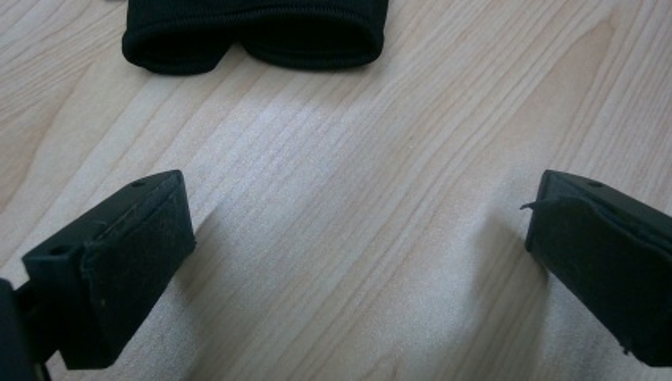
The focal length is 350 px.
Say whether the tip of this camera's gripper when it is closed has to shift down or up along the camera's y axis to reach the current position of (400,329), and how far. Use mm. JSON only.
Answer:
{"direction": "down", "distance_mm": 33}

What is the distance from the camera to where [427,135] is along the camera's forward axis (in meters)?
0.11

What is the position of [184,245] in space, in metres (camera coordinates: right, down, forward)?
(-0.037, 0.013, 0.083)

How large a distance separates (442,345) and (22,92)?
15.3 centimetres

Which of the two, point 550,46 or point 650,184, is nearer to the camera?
point 650,184

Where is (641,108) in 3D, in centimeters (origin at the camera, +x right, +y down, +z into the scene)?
(10.2, -2.8, 11.5)

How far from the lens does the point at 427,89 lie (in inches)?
4.58

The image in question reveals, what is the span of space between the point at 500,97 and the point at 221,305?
0.11 meters

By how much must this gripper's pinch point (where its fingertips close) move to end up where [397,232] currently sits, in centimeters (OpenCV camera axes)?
(0.7, 1.0, -1.4)

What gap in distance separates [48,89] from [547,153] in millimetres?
166

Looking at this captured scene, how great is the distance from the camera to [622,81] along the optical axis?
0.12 meters

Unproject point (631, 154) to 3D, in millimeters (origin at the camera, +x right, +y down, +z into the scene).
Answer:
(93, -11, 108)

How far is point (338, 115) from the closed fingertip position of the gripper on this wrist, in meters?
0.03

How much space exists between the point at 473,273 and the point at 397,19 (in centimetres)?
9.5

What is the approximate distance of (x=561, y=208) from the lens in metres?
0.07

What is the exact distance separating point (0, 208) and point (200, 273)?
63mm

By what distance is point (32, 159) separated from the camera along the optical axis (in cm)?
10.5

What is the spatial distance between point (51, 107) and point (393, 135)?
0.370 feet

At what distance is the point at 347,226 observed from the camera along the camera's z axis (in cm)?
9.8

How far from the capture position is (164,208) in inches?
2.82

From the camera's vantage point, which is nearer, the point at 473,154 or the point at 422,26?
the point at 473,154

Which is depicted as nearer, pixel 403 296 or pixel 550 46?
pixel 403 296

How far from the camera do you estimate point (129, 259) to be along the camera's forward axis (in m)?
0.06

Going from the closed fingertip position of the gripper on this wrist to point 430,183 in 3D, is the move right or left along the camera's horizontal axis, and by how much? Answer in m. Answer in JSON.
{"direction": "right", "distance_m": 0.018}

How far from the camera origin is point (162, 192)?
7.3 cm
